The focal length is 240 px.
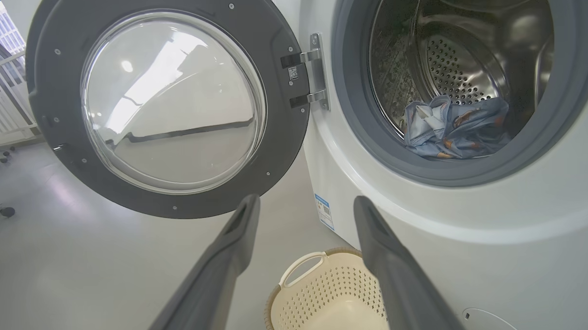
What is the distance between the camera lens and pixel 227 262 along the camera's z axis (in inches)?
2.82

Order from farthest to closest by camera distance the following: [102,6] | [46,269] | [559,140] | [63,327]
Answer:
[46,269] > [63,327] > [102,6] > [559,140]

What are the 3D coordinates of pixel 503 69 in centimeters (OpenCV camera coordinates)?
(45.4, -20.9, 50.6)

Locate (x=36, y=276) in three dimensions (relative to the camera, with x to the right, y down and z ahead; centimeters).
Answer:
(-94.9, 41.0, 80.9)

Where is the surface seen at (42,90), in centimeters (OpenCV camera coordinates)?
(-38.7, -11.5, 36.1)

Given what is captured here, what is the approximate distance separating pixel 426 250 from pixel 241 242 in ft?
1.362

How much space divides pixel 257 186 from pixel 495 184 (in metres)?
0.405

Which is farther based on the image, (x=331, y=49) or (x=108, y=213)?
(x=108, y=213)

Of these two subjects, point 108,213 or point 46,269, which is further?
point 108,213

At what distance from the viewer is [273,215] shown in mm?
870

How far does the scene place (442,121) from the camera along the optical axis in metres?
0.367

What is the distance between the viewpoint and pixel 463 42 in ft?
1.849

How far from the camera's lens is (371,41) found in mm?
446

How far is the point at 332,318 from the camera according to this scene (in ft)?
1.637

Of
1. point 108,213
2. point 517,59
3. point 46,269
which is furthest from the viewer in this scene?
point 108,213

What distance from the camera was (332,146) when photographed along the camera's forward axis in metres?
0.524

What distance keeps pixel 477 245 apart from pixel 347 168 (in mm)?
266

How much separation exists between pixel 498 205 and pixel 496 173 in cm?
4.5

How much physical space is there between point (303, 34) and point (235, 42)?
131mm

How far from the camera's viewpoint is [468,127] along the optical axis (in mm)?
363

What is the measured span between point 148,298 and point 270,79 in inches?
26.69

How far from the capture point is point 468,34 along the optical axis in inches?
21.50

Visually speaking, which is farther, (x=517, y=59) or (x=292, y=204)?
(x=292, y=204)
